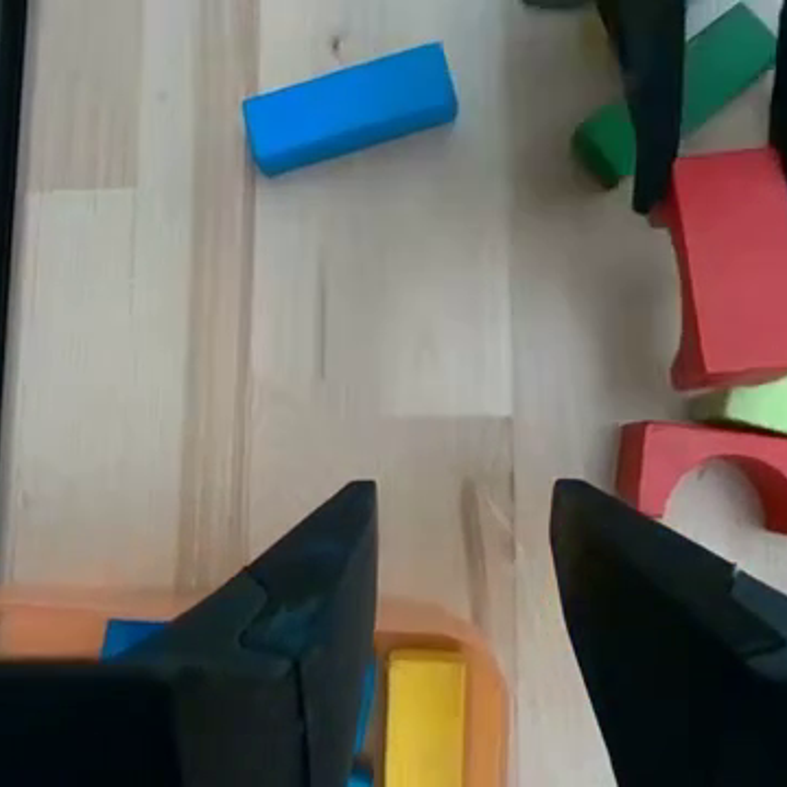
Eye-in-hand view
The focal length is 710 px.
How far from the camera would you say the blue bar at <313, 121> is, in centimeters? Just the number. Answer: 24.9
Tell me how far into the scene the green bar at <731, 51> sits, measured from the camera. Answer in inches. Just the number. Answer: 9.5
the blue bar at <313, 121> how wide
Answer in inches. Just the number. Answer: 1.1
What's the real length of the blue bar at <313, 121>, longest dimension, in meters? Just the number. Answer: 0.074
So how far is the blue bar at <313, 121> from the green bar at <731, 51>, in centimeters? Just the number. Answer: 14.6
